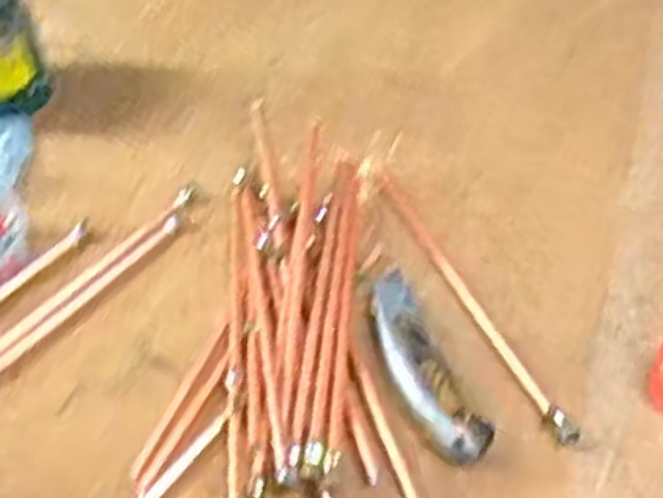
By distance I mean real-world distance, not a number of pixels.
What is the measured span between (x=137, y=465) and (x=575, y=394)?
29.8 centimetres

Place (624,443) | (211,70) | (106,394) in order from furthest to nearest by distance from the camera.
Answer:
(211,70), (106,394), (624,443)

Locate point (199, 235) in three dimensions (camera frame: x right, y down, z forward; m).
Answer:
(-0.108, -0.011, 0.832)

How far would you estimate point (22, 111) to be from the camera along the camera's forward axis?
96.1 centimetres

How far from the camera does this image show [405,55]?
3.152 feet

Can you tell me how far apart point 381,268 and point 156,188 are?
22.8cm

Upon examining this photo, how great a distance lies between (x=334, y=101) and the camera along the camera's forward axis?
944 millimetres

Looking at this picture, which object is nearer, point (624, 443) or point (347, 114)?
point (624, 443)

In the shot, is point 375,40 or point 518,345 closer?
point 518,345

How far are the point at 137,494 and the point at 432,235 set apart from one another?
0.299m

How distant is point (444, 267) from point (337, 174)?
131 millimetres

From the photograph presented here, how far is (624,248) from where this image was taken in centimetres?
77.6

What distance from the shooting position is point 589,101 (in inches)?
35.00

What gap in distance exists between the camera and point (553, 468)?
0.653 m

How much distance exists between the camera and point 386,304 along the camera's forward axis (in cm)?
73.8

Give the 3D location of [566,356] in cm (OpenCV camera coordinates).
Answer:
(16.7, 7.7, 71.8)

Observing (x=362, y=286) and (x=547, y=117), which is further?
(x=547, y=117)

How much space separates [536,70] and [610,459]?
0.419 metres

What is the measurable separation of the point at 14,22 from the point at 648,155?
0.573 meters

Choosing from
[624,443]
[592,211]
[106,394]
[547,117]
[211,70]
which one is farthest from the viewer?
[211,70]

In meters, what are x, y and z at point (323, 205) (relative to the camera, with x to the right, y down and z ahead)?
(-0.006, -0.036, 0.833)

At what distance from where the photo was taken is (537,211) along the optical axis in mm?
812

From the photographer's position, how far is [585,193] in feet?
2.694
